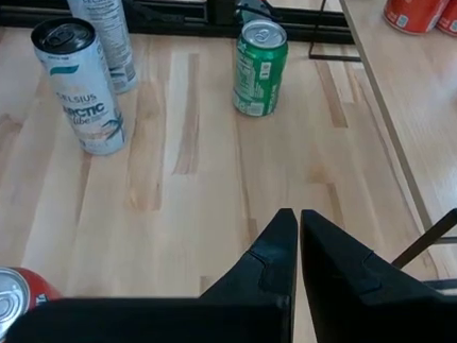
If a robot told to pick up whichever of the green can located at (260, 44) or the silver can located at (102, 11) is on the right grabbed the wrong one, which did it grab?
Answer: The silver can
Which way does the silver can located at (102, 11) travel if it's shoved outward, away from the photo's middle, right or left?
Answer: Left
